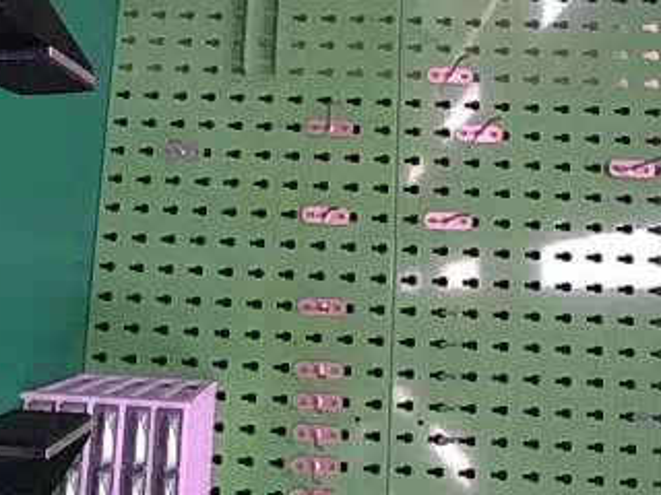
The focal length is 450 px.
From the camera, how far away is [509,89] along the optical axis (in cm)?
76.8

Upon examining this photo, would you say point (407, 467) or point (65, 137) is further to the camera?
point (407, 467)

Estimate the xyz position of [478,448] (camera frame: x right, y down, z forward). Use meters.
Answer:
(0.231, 0.316, 0.709)

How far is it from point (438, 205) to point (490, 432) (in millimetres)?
370

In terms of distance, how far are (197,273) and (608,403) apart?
69.6 cm

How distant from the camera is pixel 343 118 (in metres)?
0.755

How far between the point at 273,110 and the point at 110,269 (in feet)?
1.270

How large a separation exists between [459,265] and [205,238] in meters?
0.418

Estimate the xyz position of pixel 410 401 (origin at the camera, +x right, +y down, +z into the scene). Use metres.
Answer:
(0.128, 0.249, 0.726)

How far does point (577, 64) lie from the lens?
777mm

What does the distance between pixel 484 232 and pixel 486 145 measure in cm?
14.6

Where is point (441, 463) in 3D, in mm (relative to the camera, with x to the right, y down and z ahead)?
(173, 339, 705)

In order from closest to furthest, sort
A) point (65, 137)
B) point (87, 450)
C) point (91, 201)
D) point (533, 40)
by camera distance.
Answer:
point (87, 450), point (65, 137), point (91, 201), point (533, 40)

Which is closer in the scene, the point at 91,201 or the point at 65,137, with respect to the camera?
the point at 65,137

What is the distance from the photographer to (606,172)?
2.493 ft

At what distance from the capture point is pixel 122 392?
0.598 m

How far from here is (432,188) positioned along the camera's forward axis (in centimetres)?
74.8

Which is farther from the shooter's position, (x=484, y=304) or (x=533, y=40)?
(x=533, y=40)

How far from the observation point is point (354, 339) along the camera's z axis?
0.718m

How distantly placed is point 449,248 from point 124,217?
21.27 inches

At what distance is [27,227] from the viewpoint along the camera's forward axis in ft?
1.813

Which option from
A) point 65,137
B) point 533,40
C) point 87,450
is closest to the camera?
point 87,450

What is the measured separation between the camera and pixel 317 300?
2.378 ft
